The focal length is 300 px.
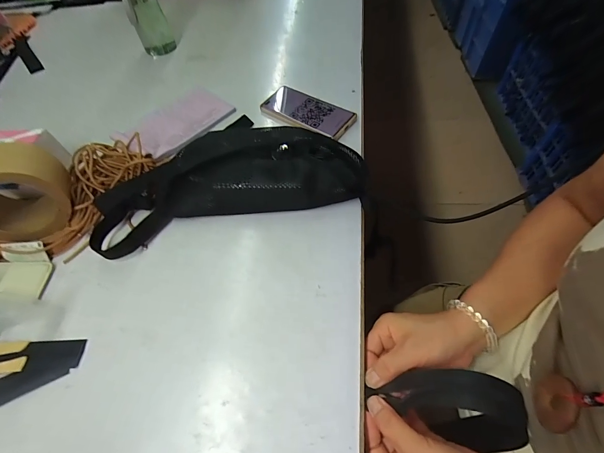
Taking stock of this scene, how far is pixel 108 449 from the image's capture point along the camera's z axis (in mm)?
289

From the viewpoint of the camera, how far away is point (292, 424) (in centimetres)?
28.8

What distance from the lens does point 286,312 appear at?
1.140 ft

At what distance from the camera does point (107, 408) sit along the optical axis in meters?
0.309

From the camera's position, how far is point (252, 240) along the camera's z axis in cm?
40.4

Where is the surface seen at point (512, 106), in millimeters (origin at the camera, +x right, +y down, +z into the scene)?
(1074, -614, 1544)

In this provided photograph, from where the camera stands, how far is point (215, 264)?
1.280 ft

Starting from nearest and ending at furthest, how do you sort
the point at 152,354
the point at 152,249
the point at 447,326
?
1. the point at 447,326
2. the point at 152,354
3. the point at 152,249

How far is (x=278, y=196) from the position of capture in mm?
399

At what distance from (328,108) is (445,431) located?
1.572 feet

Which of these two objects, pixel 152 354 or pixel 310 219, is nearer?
pixel 152 354

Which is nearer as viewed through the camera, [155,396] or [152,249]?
[155,396]

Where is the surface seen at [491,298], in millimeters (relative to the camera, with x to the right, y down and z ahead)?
(195, 75, 313)

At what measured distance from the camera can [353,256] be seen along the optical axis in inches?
15.21

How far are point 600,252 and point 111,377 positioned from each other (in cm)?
44.4

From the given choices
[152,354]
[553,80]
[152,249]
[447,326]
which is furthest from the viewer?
[553,80]

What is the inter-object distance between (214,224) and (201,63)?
444 mm

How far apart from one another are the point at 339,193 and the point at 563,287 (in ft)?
0.810

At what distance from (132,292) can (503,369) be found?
416 mm

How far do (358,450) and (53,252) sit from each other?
43.8cm

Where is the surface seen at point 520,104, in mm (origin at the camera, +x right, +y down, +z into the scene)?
(1083, -607, 1504)

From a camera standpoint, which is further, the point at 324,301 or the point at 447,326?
the point at 324,301

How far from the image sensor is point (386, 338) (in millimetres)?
334
